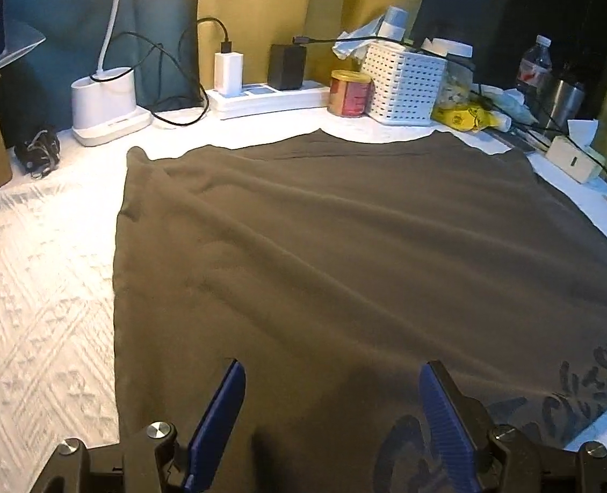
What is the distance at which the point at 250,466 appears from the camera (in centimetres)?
11.4

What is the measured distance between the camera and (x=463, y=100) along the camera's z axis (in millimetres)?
439

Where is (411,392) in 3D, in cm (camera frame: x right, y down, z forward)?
(5.4, 7.4, 14.7)

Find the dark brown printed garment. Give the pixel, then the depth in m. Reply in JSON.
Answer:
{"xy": [362, 260], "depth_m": 0.218}

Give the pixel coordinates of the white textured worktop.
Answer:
(40,292)

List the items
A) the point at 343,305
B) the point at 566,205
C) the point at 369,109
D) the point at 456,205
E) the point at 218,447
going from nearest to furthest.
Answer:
the point at 218,447 < the point at 343,305 < the point at 456,205 < the point at 566,205 < the point at 369,109

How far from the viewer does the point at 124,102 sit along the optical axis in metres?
0.357

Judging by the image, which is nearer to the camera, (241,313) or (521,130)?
(241,313)

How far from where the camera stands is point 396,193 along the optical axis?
287 mm

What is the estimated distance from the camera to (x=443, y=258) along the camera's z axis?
0.229 m

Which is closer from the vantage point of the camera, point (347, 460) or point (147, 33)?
point (347, 460)

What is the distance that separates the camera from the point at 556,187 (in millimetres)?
348

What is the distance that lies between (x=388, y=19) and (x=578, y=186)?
0.401 metres

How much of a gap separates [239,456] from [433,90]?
0.483 metres

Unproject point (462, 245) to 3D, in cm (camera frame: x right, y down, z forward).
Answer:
(12.8, -0.3, 24.2)

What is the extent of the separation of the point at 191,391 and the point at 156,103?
16.56 inches

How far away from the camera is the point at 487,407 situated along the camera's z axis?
13.7 cm

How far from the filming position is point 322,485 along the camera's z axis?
0.361 feet

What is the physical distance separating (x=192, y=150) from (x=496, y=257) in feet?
0.959
